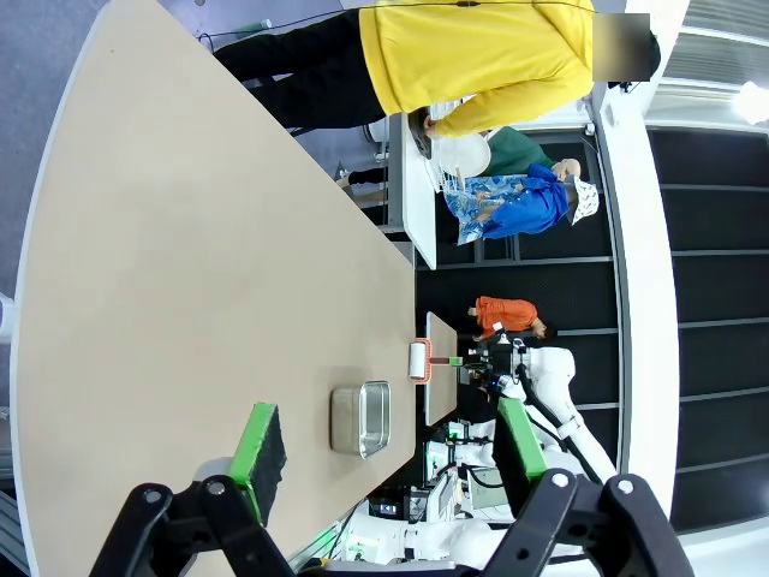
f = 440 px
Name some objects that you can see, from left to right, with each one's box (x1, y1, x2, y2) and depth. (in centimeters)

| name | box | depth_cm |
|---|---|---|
| silver metal container | [330, 381, 391, 459] | 66.5 |
| white bucket hat | [571, 177, 600, 226] | 181.6 |

